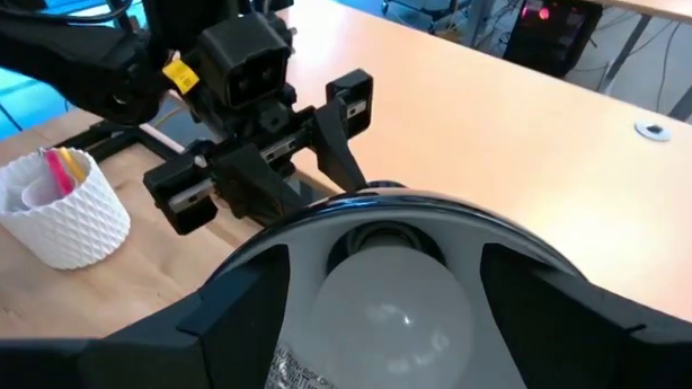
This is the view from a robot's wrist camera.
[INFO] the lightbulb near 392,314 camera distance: 128mm
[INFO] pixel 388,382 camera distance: 129mm
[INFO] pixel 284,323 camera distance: 128mm
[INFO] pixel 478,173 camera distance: 700mm
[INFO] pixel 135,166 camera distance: 650mm
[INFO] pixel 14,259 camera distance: 512mm
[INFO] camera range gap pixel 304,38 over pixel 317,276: 945mm
